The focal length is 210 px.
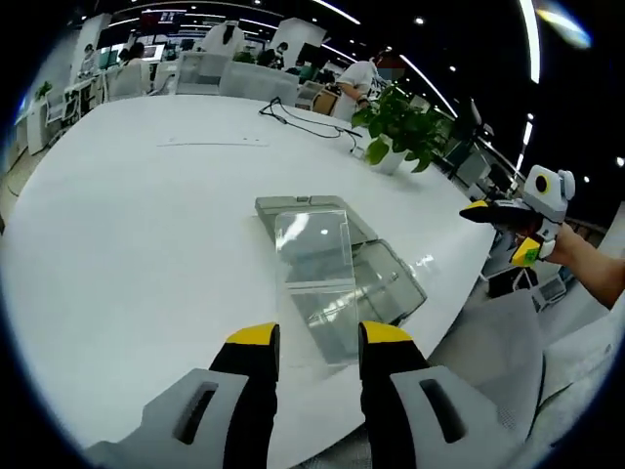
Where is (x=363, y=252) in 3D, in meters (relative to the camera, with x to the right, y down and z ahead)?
(0.069, 0.028, 0.296)

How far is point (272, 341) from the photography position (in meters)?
0.08

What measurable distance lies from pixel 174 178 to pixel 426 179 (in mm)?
1139

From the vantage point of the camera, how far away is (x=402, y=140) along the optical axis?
1.911ft

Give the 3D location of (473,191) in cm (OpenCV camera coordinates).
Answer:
(408.9, -110.2, 416.2)

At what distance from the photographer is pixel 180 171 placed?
301mm

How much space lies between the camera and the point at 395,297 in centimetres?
28.5

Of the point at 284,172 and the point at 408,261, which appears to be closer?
the point at 408,261

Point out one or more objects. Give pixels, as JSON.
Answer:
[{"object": "clear divider", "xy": [314, 266]}]

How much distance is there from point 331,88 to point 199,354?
527.5 centimetres

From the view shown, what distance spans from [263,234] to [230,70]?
103.7 cm

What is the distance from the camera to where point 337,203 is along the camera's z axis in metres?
0.36

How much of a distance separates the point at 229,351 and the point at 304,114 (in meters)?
1.10

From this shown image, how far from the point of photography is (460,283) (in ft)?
1.31

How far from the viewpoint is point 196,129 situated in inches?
17.12

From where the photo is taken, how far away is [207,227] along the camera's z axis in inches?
9.80

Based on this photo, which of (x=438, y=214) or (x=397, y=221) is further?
(x=438, y=214)

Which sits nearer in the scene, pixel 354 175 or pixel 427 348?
pixel 427 348
